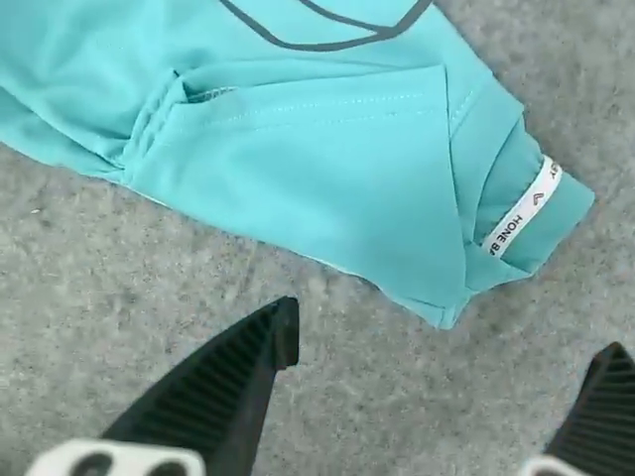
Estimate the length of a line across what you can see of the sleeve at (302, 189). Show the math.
True size ≈ 12.8 cm
Edge pixels: (145, 195), (452, 185)
Apparent size = √((452 - 145)² + (195 - 185)²) = 307 px
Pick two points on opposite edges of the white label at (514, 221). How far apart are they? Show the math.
True size ≈ 4.7 cm
Edge pixels: (491, 255), (555, 164)
Apparent size = √((555 - 491)² + (255 - 164)²) = 111 px
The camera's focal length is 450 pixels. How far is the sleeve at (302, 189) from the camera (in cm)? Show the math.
Depth = focal length × true size / apparent size = 450 × 12.8 / 307 = 18.8 cm
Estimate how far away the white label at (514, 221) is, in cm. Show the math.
Depth = focal length × true size / apparent size = 450 × 4.7 / 111 = 19.1 cm
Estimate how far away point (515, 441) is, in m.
0.25
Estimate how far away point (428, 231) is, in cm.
19.4
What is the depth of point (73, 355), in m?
0.21
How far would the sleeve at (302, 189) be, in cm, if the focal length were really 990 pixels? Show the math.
Depth = focal length × true size / apparent size = 990 × 12.8 / 307 = 41.3 cm
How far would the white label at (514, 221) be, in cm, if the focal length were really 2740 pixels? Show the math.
Depth = focal length × true size / apparent size = 2740 × 4.7 / 111 = 116.0 cm
